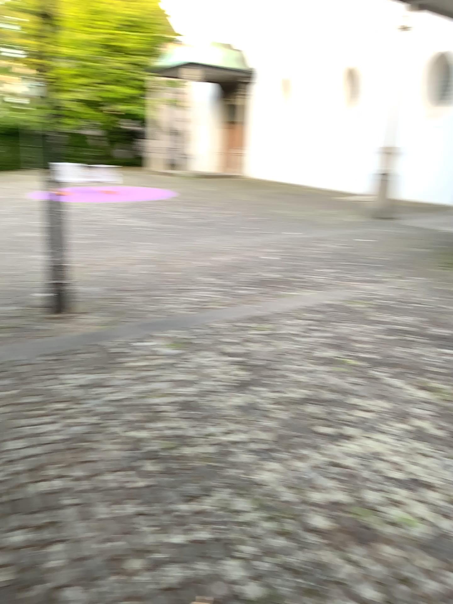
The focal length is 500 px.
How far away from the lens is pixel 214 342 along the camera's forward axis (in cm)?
398

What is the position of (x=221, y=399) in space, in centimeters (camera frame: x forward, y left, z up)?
(308, 3, -60)

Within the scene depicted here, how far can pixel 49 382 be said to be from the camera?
3252 mm

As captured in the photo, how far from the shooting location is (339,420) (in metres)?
2.85

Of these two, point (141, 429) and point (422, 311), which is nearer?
point (141, 429)

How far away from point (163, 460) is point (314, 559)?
35.1 inches

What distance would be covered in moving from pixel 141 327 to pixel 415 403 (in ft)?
7.43

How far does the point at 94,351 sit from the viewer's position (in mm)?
3766

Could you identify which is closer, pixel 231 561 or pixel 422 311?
pixel 231 561

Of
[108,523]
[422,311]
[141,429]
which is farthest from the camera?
[422,311]

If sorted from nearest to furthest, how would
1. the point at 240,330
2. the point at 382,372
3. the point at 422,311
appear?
1. the point at 382,372
2. the point at 240,330
3. the point at 422,311

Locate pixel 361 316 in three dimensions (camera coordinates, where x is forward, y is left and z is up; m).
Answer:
(4.59, -1.22, -0.15)

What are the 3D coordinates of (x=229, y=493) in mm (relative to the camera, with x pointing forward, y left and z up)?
(2215, -6, -850)

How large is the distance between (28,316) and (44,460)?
8.03 feet

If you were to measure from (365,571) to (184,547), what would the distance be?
0.67 metres

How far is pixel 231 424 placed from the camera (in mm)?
2789

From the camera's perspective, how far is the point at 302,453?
253cm

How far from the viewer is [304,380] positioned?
11.0ft

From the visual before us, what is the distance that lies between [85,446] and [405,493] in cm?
155

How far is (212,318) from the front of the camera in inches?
178

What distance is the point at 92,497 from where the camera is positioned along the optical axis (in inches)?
85.5

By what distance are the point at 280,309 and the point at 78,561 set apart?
3236 millimetres
